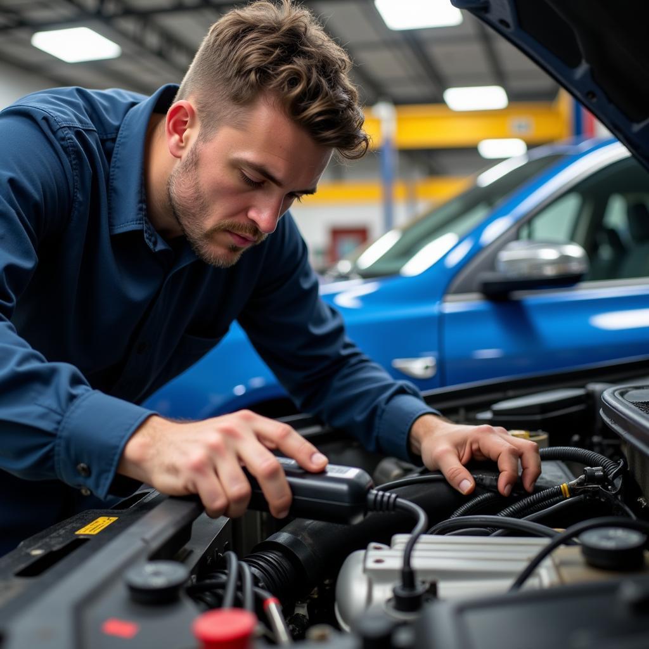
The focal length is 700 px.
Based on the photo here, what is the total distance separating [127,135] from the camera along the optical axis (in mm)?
1378

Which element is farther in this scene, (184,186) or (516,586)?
(184,186)

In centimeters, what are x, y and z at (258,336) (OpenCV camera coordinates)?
(-16, 3, 173)

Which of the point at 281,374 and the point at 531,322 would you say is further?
the point at 531,322

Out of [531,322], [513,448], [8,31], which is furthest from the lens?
[8,31]

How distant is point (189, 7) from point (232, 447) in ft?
26.9

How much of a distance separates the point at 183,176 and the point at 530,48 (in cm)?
69

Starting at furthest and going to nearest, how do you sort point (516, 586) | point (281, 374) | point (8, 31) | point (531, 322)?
1. point (8, 31)
2. point (531, 322)
3. point (281, 374)
4. point (516, 586)

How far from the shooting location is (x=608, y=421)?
1132 mm

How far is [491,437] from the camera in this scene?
1192 mm

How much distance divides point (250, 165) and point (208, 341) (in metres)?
0.52

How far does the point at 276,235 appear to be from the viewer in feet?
5.33

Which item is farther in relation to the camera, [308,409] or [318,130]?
[308,409]

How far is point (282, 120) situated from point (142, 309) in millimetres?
458

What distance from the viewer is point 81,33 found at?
8.77 metres

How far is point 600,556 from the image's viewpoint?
2.43 feet

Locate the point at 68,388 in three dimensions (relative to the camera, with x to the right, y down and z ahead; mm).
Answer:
(-331, 83, 905)

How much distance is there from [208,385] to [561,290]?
3.78 ft

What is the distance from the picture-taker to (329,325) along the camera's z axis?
1680 millimetres

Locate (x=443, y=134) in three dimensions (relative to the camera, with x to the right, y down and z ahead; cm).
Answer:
(174, -280, 1025)

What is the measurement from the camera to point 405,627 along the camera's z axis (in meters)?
0.61

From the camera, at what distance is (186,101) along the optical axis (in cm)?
136

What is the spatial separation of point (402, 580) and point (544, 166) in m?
2.09
